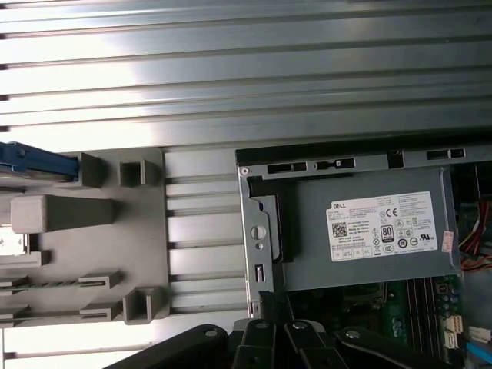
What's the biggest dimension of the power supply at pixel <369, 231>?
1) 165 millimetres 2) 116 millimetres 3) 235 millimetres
2
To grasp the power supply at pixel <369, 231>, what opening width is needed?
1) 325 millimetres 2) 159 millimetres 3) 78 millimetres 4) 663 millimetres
3
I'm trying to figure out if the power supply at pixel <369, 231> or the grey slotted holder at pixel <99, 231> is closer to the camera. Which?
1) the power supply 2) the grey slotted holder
1
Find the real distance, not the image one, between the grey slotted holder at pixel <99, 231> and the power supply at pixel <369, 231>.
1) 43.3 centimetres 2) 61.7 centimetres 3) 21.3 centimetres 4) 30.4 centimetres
4
